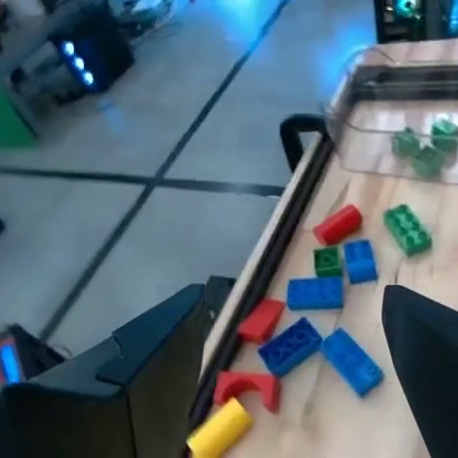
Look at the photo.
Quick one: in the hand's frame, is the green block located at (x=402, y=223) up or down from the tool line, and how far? It's 10.4cm down.
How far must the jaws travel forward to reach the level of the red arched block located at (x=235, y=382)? 24.4cm forward.
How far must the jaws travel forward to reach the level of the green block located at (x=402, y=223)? 37.7cm forward.
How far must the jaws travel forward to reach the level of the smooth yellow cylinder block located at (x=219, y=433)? 20.6cm forward.
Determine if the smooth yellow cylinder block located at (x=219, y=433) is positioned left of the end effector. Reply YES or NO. YES
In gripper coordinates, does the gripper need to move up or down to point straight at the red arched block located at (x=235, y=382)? It's down.
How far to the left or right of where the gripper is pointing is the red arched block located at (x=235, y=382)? Roughly 3.6cm to the left.
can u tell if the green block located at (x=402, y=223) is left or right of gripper Right, judging by the image.
